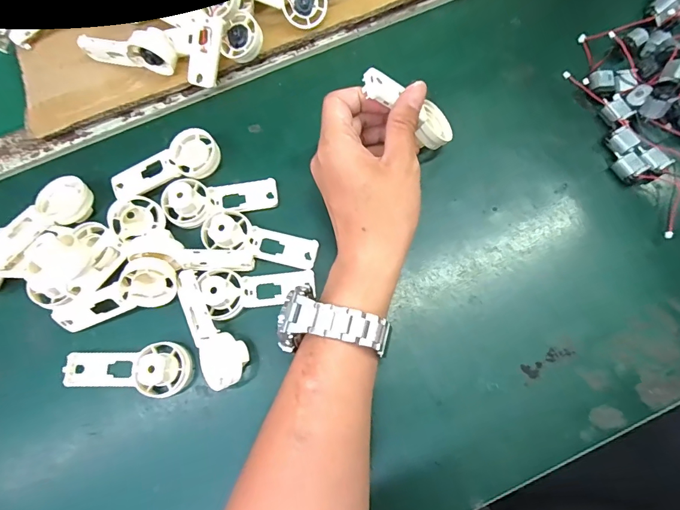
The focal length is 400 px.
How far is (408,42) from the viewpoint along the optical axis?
1.287ft

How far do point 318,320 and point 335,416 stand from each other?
0.194 ft

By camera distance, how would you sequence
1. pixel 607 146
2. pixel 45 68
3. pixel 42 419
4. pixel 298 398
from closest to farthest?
pixel 298 398 → pixel 42 419 → pixel 607 146 → pixel 45 68

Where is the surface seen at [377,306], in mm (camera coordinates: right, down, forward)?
(25, 34, 266)

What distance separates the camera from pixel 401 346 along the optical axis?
31.2 centimetres

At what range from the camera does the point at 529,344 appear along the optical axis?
311 mm

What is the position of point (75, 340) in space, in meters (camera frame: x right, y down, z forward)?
(-0.210, 0.068, 0.321)

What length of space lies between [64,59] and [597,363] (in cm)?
54.1

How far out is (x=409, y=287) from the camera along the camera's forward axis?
32.5 cm

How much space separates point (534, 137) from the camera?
35.7 cm

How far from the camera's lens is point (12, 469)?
0.960 feet

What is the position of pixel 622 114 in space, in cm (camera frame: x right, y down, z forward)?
(24.0, -11.9, 34.2)

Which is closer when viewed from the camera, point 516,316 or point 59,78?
point 516,316

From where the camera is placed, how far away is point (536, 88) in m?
0.37

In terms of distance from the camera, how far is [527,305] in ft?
1.05

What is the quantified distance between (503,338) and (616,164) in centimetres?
17.8

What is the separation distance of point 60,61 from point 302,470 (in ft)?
1.40

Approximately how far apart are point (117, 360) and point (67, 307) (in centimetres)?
5.5

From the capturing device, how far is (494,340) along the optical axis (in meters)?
0.31

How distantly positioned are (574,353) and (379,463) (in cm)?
17.0

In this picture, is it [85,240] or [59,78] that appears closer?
[85,240]

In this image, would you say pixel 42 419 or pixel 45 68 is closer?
pixel 42 419

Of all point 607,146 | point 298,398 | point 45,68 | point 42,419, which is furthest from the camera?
point 45,68
